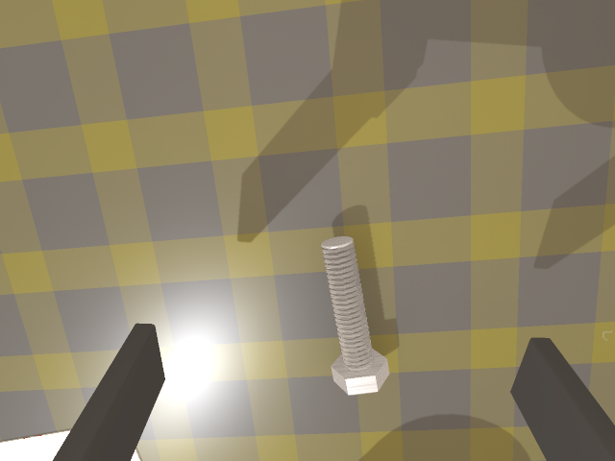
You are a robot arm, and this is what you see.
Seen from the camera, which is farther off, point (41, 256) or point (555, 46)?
point (41, 256)
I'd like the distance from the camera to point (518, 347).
about 15.5 cm
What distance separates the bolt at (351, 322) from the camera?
about 14.1 cm
